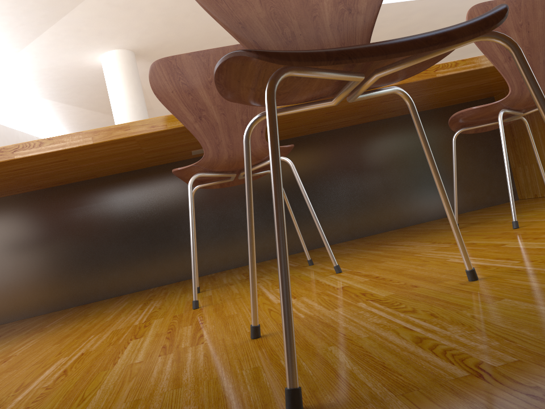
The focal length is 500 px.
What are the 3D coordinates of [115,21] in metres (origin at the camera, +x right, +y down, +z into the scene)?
(-1.76, -2.05, 5.66)

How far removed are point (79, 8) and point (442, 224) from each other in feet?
15.1

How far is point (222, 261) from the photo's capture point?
7.86 feet

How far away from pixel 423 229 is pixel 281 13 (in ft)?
4.94

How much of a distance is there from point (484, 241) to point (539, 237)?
0.17 metres

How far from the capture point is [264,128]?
145 centimetres

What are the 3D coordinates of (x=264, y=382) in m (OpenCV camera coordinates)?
(-0.01, 0.22, 0.61)

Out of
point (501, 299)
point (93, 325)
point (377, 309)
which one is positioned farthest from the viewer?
point (93, 325)

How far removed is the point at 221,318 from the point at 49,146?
902 millimetres

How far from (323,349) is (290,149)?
916 mm

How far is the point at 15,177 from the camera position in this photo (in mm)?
1897

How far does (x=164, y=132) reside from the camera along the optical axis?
1.71 meters

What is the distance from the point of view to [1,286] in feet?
7.40

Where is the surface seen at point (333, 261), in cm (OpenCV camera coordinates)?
(17, 16, 142)

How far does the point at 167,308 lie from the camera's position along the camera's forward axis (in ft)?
4.92

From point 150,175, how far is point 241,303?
1.26m

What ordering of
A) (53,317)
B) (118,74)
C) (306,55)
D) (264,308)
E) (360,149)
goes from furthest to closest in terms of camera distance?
(118,74) → (360,149) → (53,317) → (264,308) → (306,55)

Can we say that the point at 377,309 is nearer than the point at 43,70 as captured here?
Yes

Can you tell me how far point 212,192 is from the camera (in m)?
2.41

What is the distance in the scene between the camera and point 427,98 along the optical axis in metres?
2.23

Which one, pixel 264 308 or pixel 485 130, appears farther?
pixel 485 130

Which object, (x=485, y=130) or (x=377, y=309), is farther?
(x=485, y=130)

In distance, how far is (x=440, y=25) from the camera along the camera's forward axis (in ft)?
25.4
